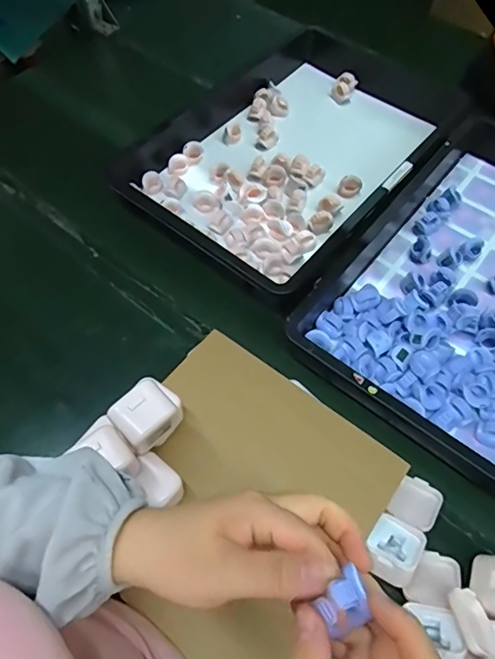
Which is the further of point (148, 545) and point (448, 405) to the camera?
point (448, 405)

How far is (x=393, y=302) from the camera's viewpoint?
24.70 inches

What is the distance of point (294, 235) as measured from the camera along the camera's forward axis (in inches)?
28.58

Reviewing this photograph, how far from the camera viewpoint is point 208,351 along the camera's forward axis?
1.977 feet

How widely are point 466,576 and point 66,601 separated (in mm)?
405

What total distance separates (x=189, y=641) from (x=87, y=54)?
3.513ft

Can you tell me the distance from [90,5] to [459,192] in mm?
831

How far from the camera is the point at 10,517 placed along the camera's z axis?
273 mm

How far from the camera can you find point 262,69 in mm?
905

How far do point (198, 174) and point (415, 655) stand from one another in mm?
739

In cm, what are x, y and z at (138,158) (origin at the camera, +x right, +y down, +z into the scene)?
(-17.8, -27.8, 78.3)

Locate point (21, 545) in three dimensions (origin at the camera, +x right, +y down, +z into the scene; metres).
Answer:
(-0.125, 0.119, 0.265)

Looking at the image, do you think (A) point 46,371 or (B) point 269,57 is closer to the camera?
(A) point 46,371

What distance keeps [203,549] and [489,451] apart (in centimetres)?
46.6

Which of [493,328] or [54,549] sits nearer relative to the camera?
[54,549]

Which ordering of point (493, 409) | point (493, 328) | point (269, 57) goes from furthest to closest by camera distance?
point (269, 57), point (493, 328), point (493, 409)

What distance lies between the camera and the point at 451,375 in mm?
614

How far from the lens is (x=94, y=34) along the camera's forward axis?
103.8cm

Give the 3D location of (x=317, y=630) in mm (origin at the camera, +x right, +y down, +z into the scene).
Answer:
(35, 151, 241)

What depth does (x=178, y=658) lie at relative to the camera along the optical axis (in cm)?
42.9

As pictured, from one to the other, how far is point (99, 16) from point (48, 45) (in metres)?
0.129

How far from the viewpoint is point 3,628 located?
21.8cm

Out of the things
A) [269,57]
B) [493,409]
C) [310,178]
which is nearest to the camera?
[493,409]
